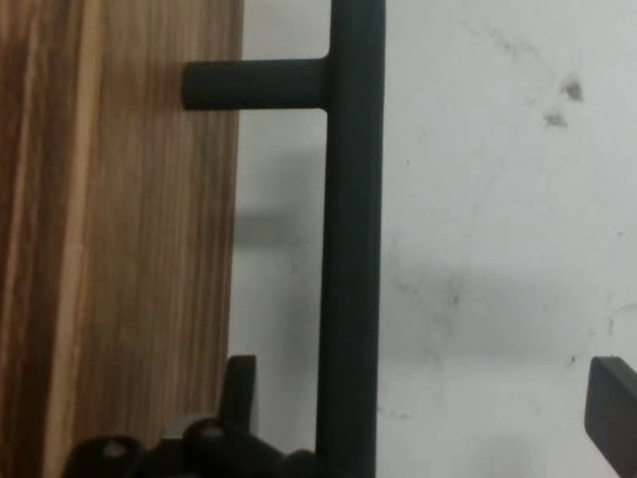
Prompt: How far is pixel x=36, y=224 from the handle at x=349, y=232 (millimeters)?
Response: Straight line: 89 mm.

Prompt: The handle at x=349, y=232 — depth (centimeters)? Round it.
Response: 20 cm, roughly.

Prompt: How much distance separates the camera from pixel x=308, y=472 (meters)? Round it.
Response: It's roughly 0.11 m from the lens.

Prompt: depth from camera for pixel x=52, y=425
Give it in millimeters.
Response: The depth is 134 mm.

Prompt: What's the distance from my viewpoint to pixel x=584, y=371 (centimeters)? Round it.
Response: Approximately 25 cm.

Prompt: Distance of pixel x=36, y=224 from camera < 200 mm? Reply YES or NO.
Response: YES

